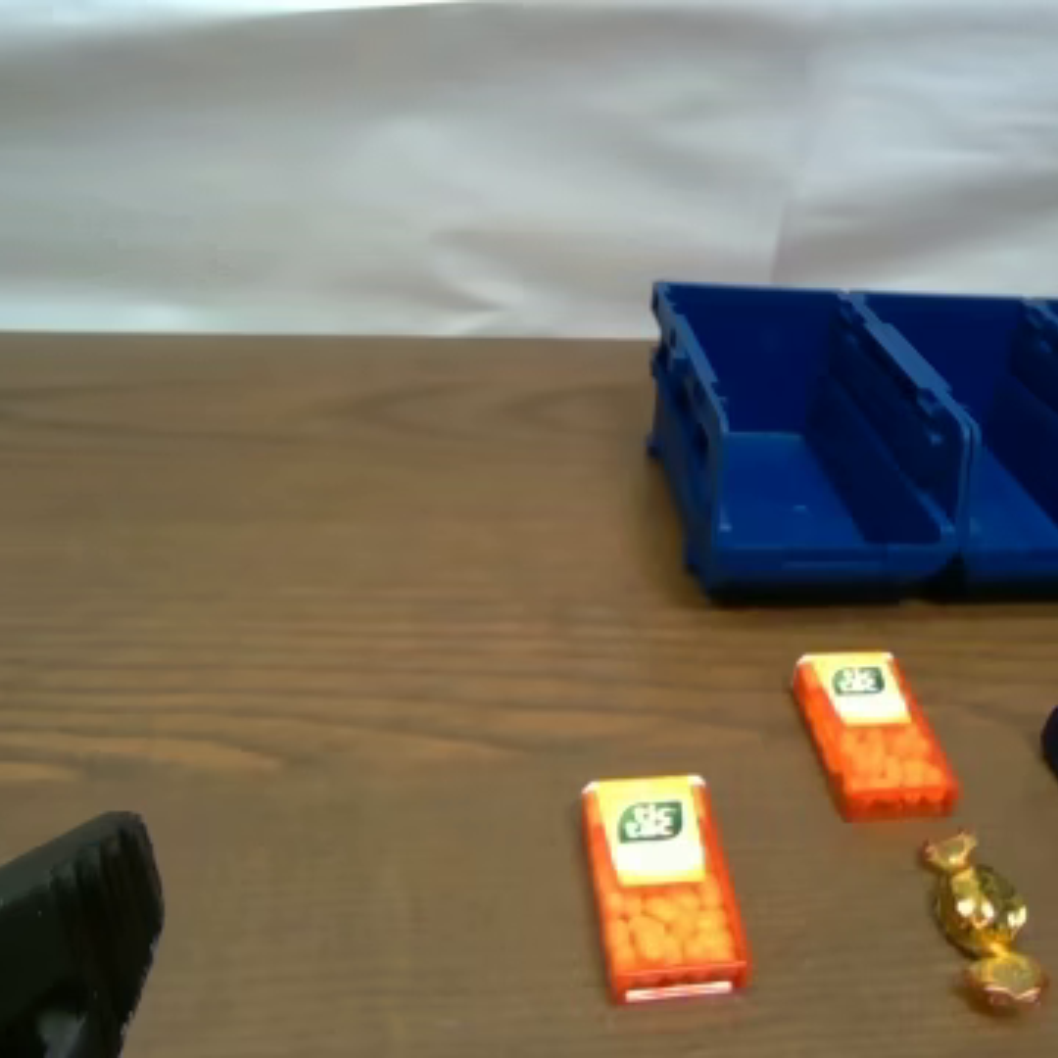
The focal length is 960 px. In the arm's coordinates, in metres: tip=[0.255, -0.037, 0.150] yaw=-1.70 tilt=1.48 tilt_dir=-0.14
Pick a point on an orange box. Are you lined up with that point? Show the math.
Orange box: pixel (653, 841)
Where the gripper would land if it went straight down: below the image
Offset right in the image ≈ 0.020 m
Offset up in the image ≈ 0.124 m
Image right, in the arm's axes = (cos(yaw), sin(yaw)) = (cos(-1.70), sin(-1.70)) = (-0.129, -0.992)
Image up, in the arm's axes = (-sin(yaw), cos(yaw)) = (0.992, -0.129)
Move = offset right × image right + offset up × image up = 0.020 × (-0.129, -0.992) + 0.124 × (0.992, -0.129) = (0.120, -0.036) m
Goal = tip + move = (0.255, -0.037) + (0.120, -0.036) = (0.375, -0.073) m
Length of the move = √(0.120² + (-0.036)²) = 0.125 m
Lined up (within 0.02 m)? 0.125 ≥ 0.02, so no
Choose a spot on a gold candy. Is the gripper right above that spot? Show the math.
Gold candy: pixel (980, 906)
Where the gripper would land if it went straight down: below the image
Offset right in the image ≈ 0.112 m
Offset up in the image ≈ 0.114 m
Image right, in the arm's axes = (cos(yaw), sin(yaw)) = (cos(-1.70), sin(-1.70)) = (-0.129, -0.992)
Image up, in the arm's axes = (-sin(yaw), cos(yaw)) = (0.992, -0.129)
Move = offset right × image right + offset up × image up = 0.112 × (-0.129, -0.992) + 0.114 × (0.992, -0.129) = (0.099, -0.126) m
Goal = tip + move = (0.255, -0.037) + (0.099, -0.126) = (0.354, -0.163) m
Length of the move = √(0.099² + (-0.126)²) = 0.160 m
Lined up (within 0.02 m)? 0.160 ≥ 0.02, so no
